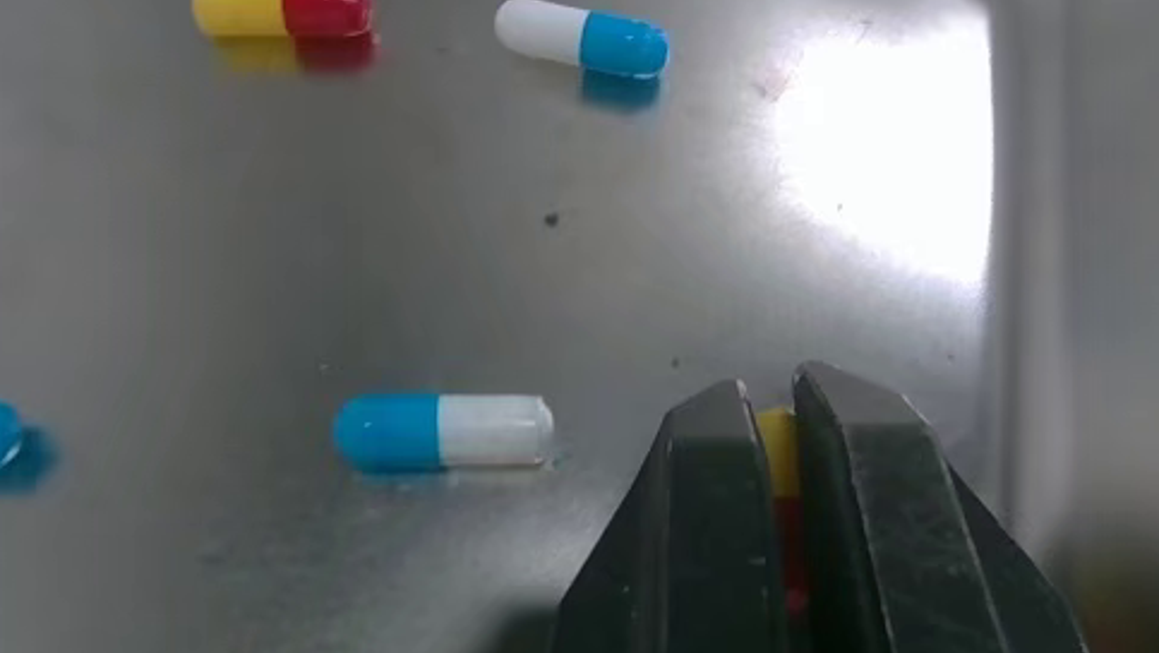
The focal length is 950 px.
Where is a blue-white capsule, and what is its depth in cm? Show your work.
Position in the image: (387, 430)
Opposite edges: (334, 433), (553, 433)
Span in pixels = 553 − 334 = 219 px
Actual span ≈ 2.2 cm
Distance from the camera = focal length × actual span / span in pixels = 950 × 2.2 / 219 = 9.5 cm
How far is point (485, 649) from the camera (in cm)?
9.2
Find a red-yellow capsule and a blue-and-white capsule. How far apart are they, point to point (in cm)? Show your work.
Red-yellow capsule: at (233, 6), depth ≈ 11.9 cm
Blue-and-white capsule: at (605, 42), depth ≈ 12.2 cm
Difference across the image ≈ 4.8 cm
Depth difference = 12.2 − 11.9 = 0.3 cm
Total distance = √(difference across the image² + depth difference²) = √(4.8² + 0.3²) = 4.8 cm
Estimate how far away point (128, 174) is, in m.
0.111
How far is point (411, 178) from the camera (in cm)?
11.4
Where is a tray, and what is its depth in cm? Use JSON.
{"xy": [973, 147], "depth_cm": 12.5}
